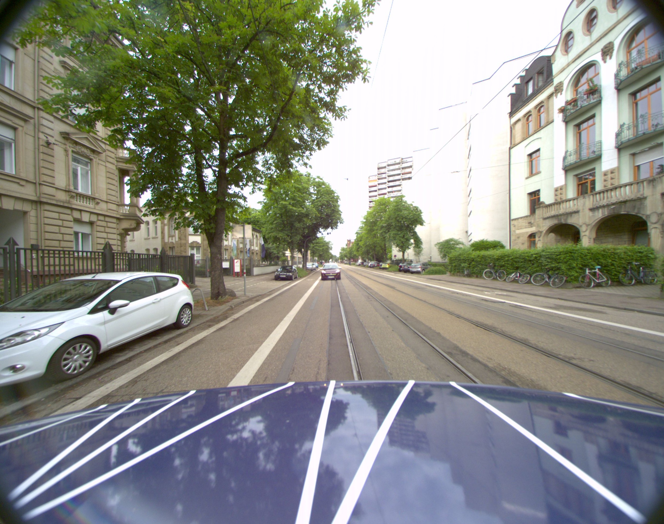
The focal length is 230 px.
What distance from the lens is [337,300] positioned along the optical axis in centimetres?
998

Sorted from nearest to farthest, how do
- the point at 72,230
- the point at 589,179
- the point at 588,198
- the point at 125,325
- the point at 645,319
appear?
the point at 125,325
the point at 645,319
the point at 72,230
the point at 588,198
the point at 589,179

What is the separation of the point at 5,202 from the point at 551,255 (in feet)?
85.3

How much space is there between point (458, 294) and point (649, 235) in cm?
997

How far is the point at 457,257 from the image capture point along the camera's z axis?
21205 millimetres

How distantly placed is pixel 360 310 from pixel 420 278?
15631 millimetres

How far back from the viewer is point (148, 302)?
17.9 ft

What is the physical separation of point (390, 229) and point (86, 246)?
3604 centimetres

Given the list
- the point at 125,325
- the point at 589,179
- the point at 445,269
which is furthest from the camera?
the point at 445,269

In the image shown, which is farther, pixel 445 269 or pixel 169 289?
pixel 445 269

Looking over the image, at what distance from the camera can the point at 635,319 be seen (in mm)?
6124

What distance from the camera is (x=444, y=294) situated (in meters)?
10.9

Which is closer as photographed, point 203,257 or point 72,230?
point 72,230

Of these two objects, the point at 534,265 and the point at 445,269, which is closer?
the point at 534,265

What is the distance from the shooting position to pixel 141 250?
3032 cm

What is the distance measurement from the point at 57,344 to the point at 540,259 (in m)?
17.9

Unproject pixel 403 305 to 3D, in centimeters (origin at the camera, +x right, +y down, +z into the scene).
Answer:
(252, 146, 841)

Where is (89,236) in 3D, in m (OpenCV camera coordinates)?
(-14.78, -1.74, 14.12)

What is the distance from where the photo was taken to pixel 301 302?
973 centimetres

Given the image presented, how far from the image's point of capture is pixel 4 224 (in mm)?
11367

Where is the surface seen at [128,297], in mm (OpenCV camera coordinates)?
(-4995, 816, 5703)

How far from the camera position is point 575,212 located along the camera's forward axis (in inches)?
577

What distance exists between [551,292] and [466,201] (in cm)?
2919
